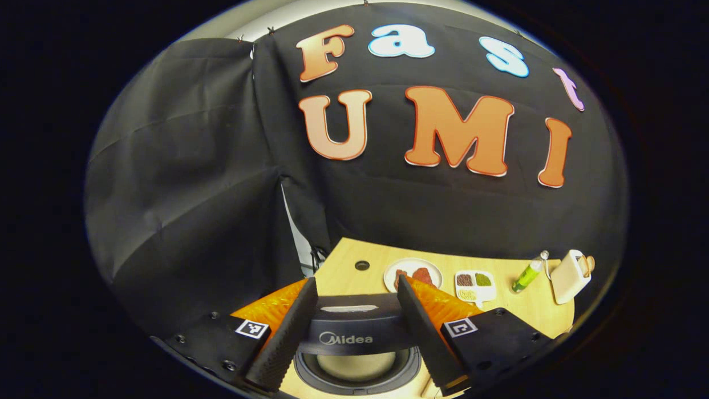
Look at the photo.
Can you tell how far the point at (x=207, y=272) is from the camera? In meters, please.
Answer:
The depth is 0.501 meters.
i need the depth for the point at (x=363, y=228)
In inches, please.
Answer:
Close to 33.3 inches.
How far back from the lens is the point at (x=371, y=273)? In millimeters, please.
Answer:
About 593 millimeters.
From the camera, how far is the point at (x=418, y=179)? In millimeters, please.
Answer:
I'd say 612 millimeters.
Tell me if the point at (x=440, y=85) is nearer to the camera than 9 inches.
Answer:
nope
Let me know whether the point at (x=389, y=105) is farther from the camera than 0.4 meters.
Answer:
yep
